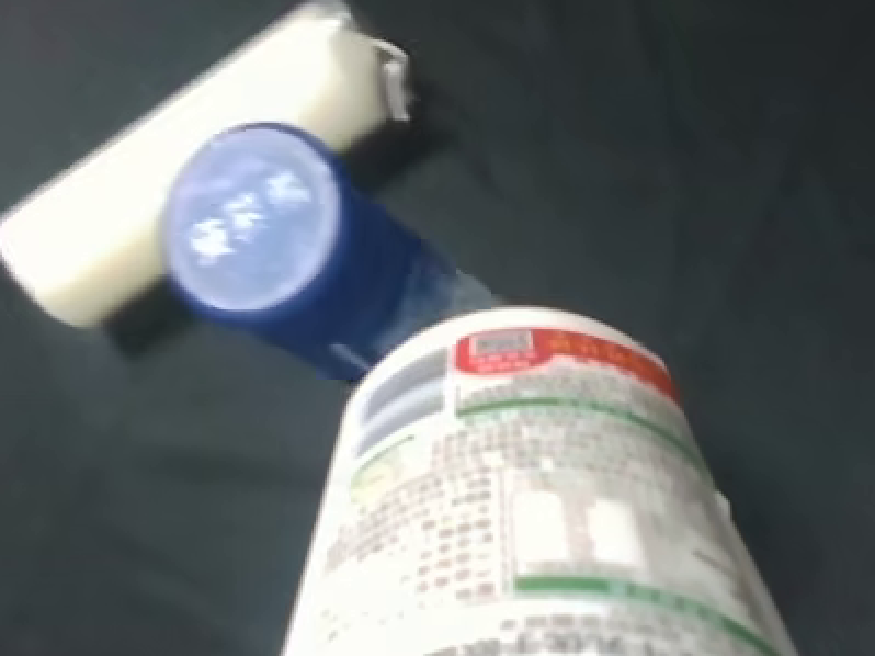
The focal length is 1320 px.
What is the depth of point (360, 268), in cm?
31.6
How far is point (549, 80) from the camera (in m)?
0.502
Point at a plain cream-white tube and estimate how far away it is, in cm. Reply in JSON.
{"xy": [80, 242], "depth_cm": 46.6}
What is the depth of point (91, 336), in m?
0.518
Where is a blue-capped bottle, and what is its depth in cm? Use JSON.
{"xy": [279, 251], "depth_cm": 30.2}
